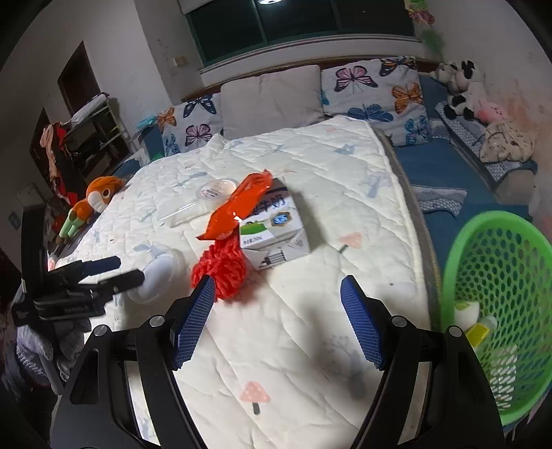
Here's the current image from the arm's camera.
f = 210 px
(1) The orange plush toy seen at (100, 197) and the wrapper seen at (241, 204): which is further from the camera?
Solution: the orange plush toy
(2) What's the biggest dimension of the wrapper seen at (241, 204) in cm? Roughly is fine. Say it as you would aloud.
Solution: eleven centimetres
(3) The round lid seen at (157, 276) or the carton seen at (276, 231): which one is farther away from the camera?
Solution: the round lid
